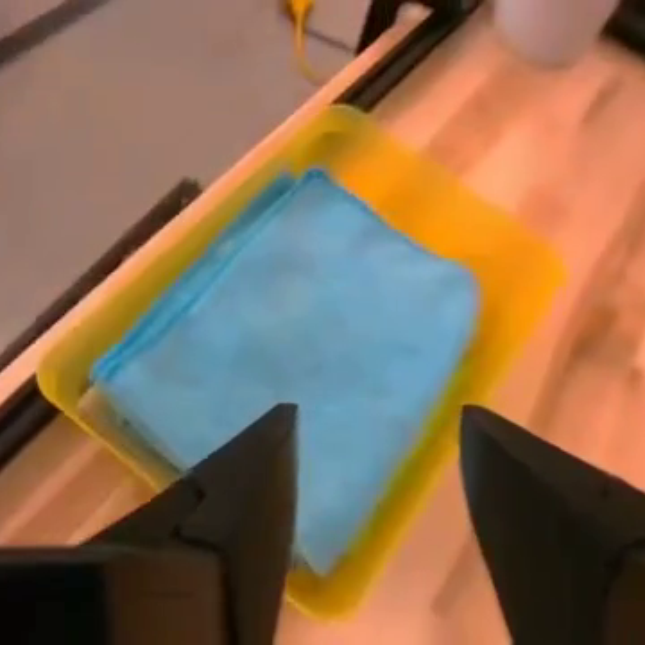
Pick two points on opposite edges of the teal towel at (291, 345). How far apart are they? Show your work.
True size ~ 15.1 cm
Opposite edges: (190, 268), (416, 440)
Apparent size = sqrt((416 - 190)**2 + (440 - 268)**2) = 284 px
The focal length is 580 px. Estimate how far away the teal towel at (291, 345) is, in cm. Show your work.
Distance from the camera = focal length * true size / apparent size = 580 * 15.1 / 284 = 30.8 cm
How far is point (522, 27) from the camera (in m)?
0.517
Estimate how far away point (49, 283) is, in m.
1.252
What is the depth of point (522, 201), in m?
0.458
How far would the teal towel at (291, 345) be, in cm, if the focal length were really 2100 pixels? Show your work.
Distance from the camera = focal length * true size / apparent size = 2100 * 15.1 / 284 = 111.7 cm
